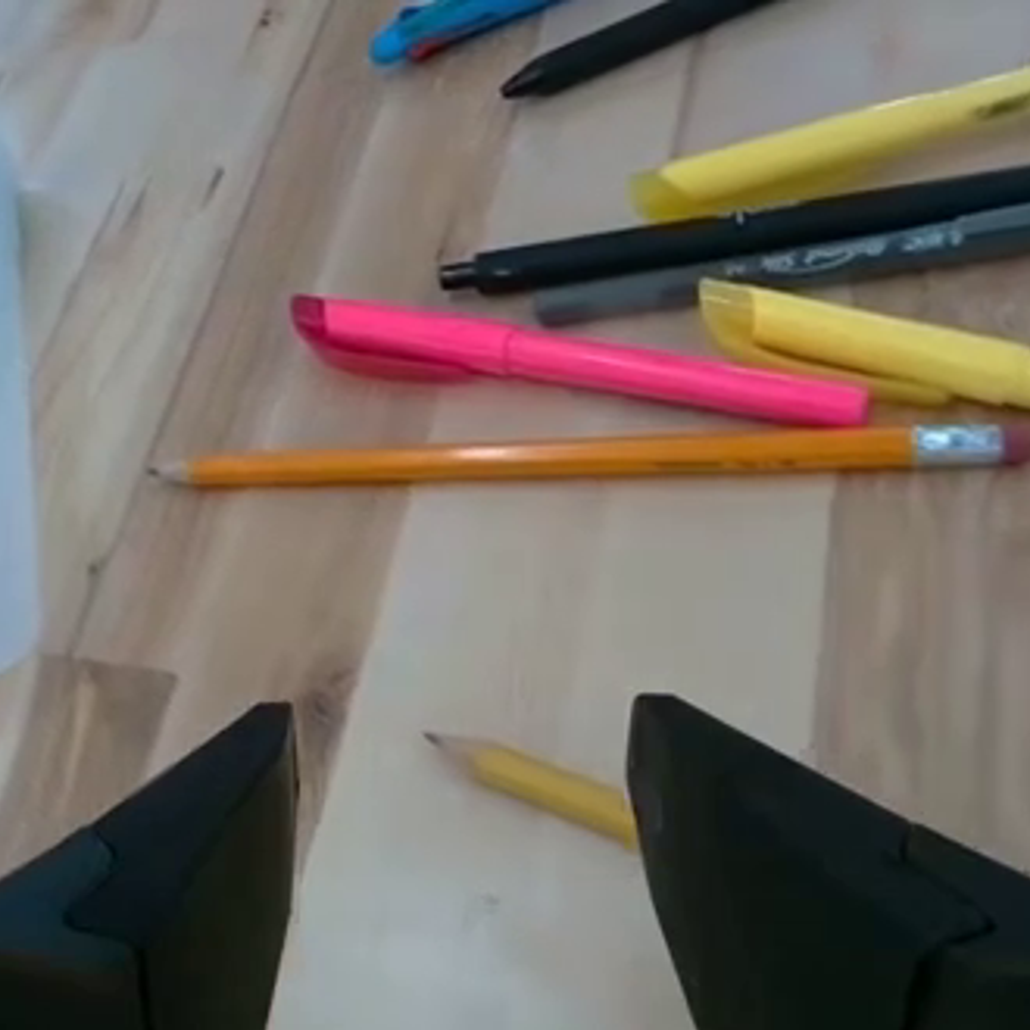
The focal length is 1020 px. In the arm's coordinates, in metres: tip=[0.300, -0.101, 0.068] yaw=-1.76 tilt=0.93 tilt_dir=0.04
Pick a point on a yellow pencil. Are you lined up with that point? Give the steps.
Yellow pencil: at (541, 788)
Where the gripper would land if lowered straight down: (579, 913)
Gap right in the image ≈ -0.004 m
Gap up in the image ≈ 0.023 m
Image right, in the arm's axes = (cos(yaw), sin(yaw)) = (cos(-1.76), sin(-1.76)) = (-0.188, -0.982)
Image up, in the arm's axes = (-sin(yaw), cos(yaw)) = (0.982, -0.188)
Move = gap right · image right + gap up · image up = -0.004 · (-0.188, -0.982) + 0.023 · (0.982, -0.188) = (0.023, 0.000) m
New position = tip + move = (0.300, -0.101) + (0.023, 0.000) = (0.323, -0.101) m
Distance to move = √(0.023² + 0.000²) = 0.023 m
Lined up (within 0.02 m)? 0.023 ≥ 0.02, so no
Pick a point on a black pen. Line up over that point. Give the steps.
Black pen: at (797, 229)
Where the gripper would land if lowered straight down: (579, 913)
Gap right in the image ≈ 0.063 m
Gap up in the image ≈ 0.134 m
Image right, in the arm's axes = (cos(yaw), sin(yaw)) = (cos(-1.76), sin(-1.76)) = (-0.188, -0.982)
Image up, in the arm's axes = (-sin(yaw), cos(yaw)) = (0.982, -0.188)
Move = gap right · image right + gap up · image up = 0.063 · (-0.188, -0.982) + 0.134 · (0.982, -0.188) = (0.120, -0.087) m
New position = tip + move = (0.300, -0.101) + (0.120, -0.087) = (0.420, -0.188) m
Distance to move = √(0.120² + (-0.087)²) = 0.148 m
Lined up already (within 0.02 m)? 0.148 ≥ 0.02, so no
